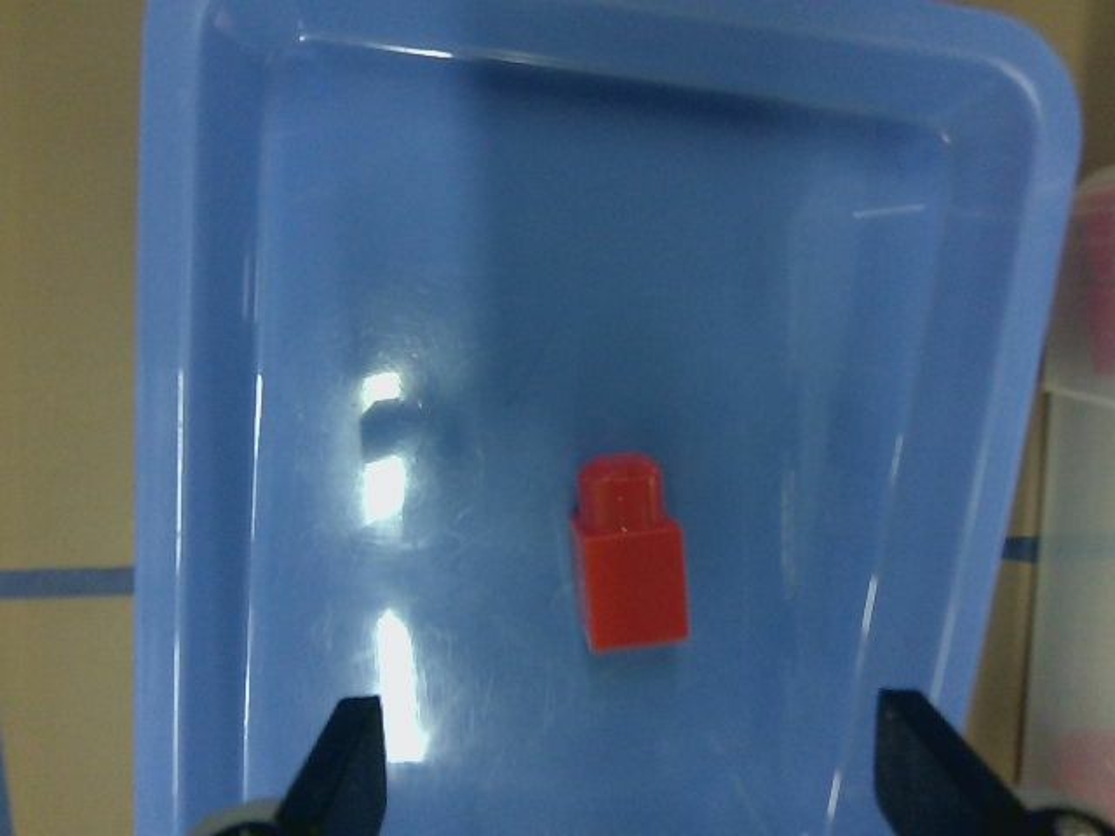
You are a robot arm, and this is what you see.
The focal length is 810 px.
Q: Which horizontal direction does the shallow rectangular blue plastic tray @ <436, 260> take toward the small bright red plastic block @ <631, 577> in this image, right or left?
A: right
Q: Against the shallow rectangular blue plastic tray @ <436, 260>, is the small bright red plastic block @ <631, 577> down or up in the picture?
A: down
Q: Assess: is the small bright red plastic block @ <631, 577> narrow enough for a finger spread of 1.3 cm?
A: Nope
